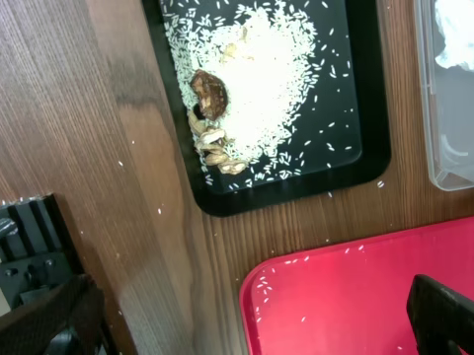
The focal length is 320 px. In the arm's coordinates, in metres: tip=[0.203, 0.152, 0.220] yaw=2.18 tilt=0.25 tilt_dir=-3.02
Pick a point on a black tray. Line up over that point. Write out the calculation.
Black tray: pixel (358, 132)
Where the gripper would land: (227, 158)
Gap right in the picture ~ 0.138 m
Gap up in the picture ~ 0.025 m
Picture right, in the arm's axes = (cos(yaw), sin(yaw)) = (cos(2.18), sin(2.18)) = (-0.572, 0.820)
Picture up, in the arm's axes = (-sin(yaw), cos(yaw)) = (-0.820, -0.572)
Move = gap right * picture right + gap up * picture up = 0.138 * (-0.572, 0.820) + 0.025 * (-0.820, -0.572) = (-0.099, 0.099) m
Goal = tip + move = (0.203, 0.152) + (-0.099, 0.099) = (0.104, 0.251) m
Length of the move = sqrt((-0.099)**2 + 0.099**2) = 0.140 m
Already lined up (within 0.02 m)? 0.140 >= 0.02, so no
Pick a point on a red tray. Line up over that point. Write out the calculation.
Red tray: pixel (324, 296)
Where the gripper would land: (227, 158)
Gap right in the picture ~ 0.113 m
Gap up in the picture ~ -0.169 m
Picture right, in the arm's axes = (cos(yaw), sin(yaw)) = (cos(2.18), sin(2.18)) = (-0.572, 0.820)
Picture up, in the arm's axes = (-sin(yaw), cos(yaw)) = (-0.820, -0.572)
Move = gap right * picture right + gap up * picture up = 0.113 * (-0.572, 0.820) + (-0.169) * (-0.820, -0.572) = (0.074, 0.189) m
Goal = tip + move = (0.203, 0.152) + (0.074, 0.189) = (0.277, 0.341) m
Length of the move = sqrt(0.074**2 + 0.189**2) = 0.203 m
Already lined up (within 0.02 m)? 0.203 >= 0.02, so no
